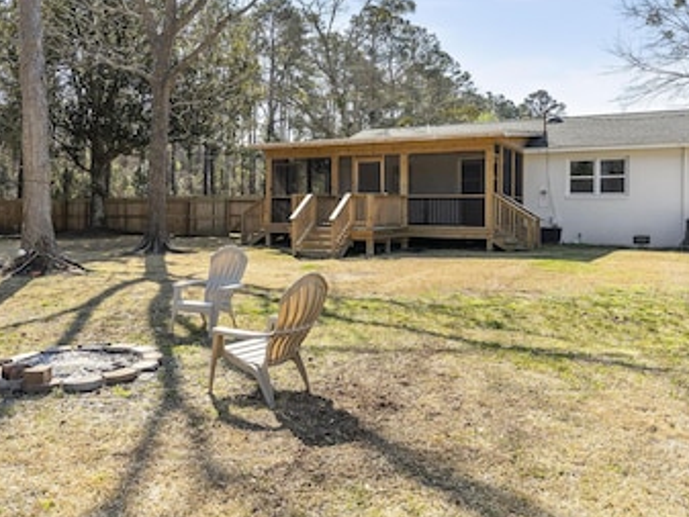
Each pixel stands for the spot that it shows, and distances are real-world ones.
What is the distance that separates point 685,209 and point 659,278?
23.0 ft

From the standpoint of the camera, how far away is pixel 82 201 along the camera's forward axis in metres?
25.0

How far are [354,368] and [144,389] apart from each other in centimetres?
173

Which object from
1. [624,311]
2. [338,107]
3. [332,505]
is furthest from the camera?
[338,107]

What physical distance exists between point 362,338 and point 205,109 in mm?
18659

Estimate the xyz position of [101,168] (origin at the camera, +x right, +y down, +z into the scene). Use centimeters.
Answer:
(-918, -339, 2402)

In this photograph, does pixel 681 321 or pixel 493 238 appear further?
pixel 493 238

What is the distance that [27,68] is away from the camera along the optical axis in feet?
36.6

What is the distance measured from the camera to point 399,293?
958 cm

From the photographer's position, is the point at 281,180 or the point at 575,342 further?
the point at 281,180

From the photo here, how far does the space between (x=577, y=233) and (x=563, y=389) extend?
45.0 feet

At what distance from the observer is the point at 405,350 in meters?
6.36

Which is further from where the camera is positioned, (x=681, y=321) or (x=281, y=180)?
(x=281, y=180)

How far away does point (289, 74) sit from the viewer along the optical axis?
33.5 meters

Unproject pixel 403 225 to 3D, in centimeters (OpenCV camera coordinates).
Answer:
(144, -87, 1687)

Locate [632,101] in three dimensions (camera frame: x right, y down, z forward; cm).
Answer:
(1247, -697, 2965)

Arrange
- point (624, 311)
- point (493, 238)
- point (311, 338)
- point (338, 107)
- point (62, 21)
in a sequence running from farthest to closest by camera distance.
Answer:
point (338, 107), point (62, 21), point (493, 238), point (624, 311), point (311, 338)

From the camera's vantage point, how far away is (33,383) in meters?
4.83

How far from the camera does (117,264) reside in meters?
13.4

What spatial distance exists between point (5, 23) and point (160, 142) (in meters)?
9.25

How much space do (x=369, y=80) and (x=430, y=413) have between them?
29.6m

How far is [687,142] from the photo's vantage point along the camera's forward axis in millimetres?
16319

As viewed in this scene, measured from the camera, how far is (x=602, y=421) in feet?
15.0
